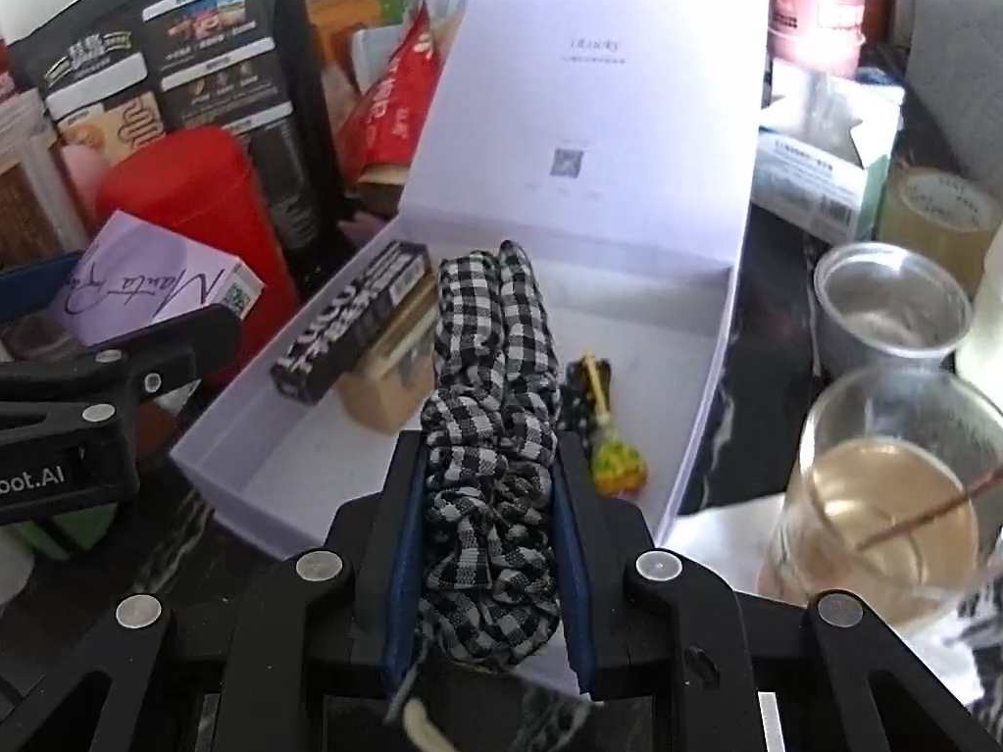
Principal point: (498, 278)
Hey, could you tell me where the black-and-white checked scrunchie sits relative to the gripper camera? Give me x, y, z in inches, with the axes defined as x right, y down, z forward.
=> (0.0, 2.1, 3.7)
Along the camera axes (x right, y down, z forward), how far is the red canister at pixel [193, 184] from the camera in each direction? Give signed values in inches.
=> (-6.4, -2.3, 12.0)
